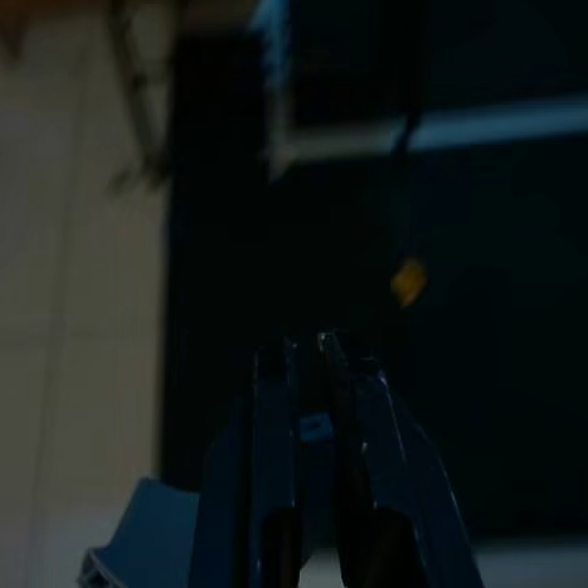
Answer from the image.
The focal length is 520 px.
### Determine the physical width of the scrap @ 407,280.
1.8 inches.

